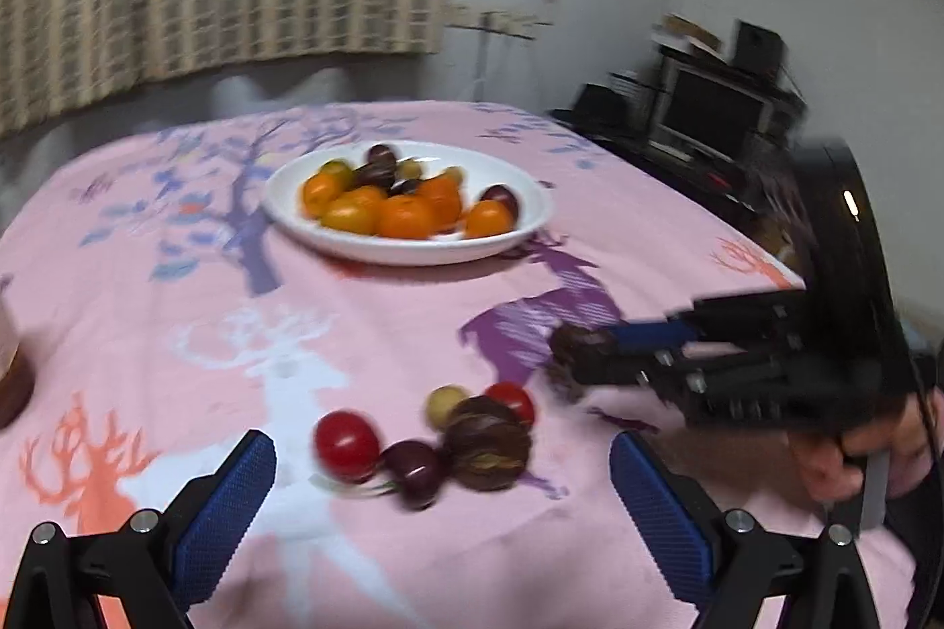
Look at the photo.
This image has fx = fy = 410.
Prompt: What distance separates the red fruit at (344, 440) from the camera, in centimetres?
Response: 16 cm

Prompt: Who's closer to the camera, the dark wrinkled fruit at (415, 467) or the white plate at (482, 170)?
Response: the dark wrinkled fruit

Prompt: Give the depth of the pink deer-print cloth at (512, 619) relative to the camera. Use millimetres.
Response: 128 mm

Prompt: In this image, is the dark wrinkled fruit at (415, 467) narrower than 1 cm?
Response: no

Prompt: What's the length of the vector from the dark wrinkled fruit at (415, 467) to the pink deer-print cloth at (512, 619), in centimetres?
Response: 7 cm

